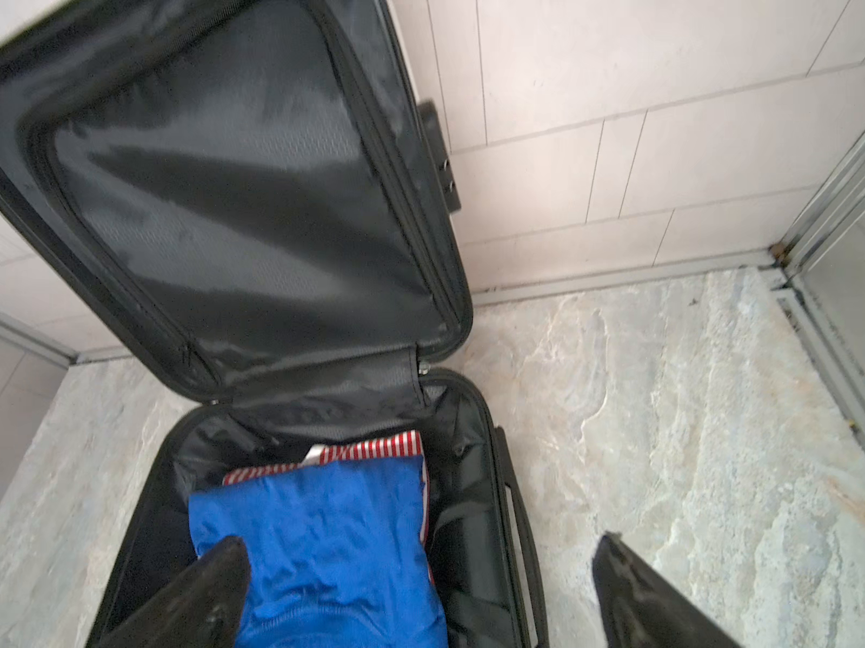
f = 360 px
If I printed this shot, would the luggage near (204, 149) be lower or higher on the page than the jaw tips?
higher

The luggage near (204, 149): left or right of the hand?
left

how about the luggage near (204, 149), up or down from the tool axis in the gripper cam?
up

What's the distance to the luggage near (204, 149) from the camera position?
29.7 cm

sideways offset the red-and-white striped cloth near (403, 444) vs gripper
0.6 cm to the left

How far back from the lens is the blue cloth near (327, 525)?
37.4 cm

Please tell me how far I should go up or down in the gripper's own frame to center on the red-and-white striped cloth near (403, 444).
18.3 cm down

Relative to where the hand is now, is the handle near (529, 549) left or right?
right

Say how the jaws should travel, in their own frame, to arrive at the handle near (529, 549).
9.9 cm to the right / 18.5 cm down / 13.5 cm forward

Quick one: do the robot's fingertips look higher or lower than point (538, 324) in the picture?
lower

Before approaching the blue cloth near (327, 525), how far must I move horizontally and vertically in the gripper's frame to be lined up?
8.3 cm to the left / 23.1 cm down

